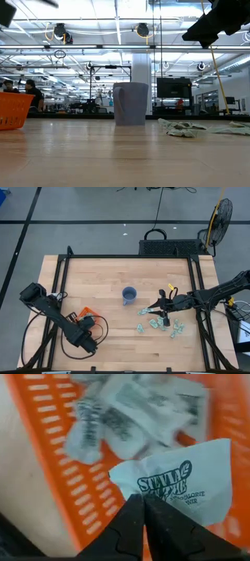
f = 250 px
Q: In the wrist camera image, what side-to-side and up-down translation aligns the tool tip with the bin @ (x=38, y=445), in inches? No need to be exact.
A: That's 2 in to the left and 0 in up.
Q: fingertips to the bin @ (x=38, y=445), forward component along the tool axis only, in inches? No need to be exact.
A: It's 2 in.
